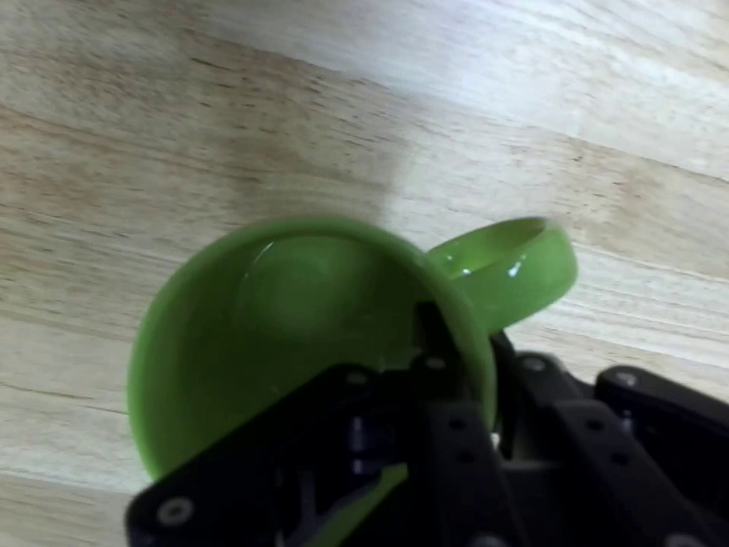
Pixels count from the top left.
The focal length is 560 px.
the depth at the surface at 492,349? 14 cm
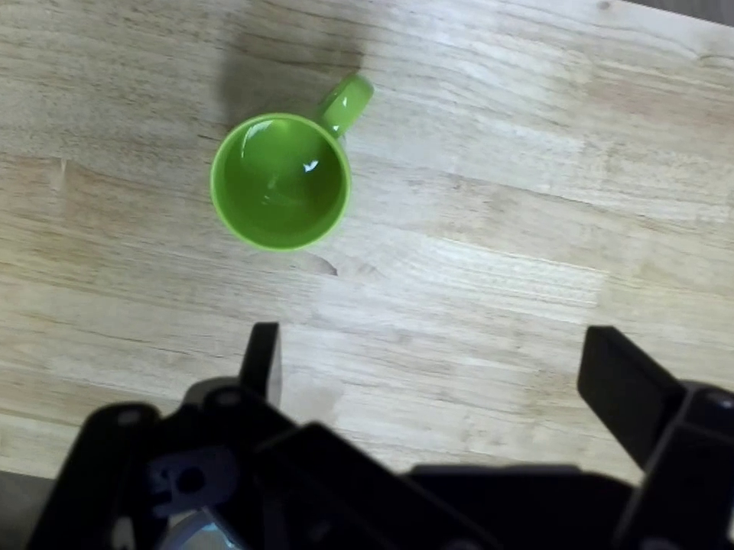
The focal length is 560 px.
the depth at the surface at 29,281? 45 cm
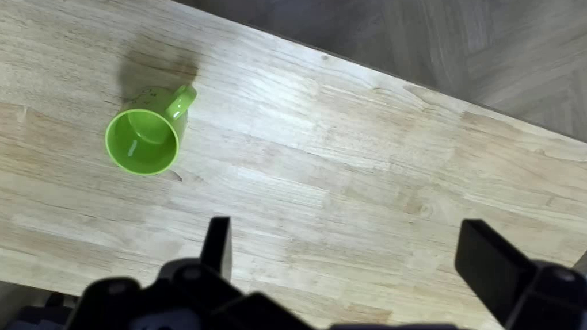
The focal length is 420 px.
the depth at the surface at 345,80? 58 cm
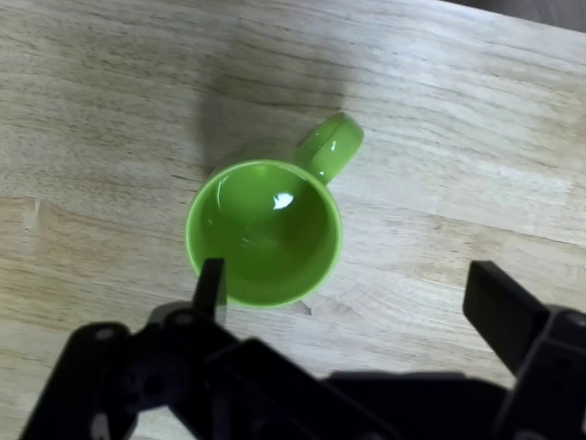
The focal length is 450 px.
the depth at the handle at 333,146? 24 cm
